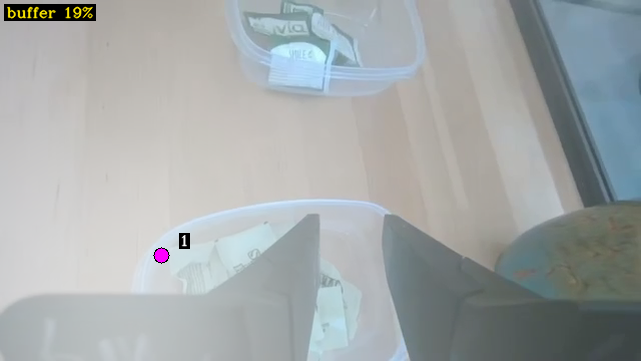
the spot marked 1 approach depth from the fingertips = 6.8 centimeters
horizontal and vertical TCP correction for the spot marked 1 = Left: 10.5 centimeters and down: 5.3 centimeters
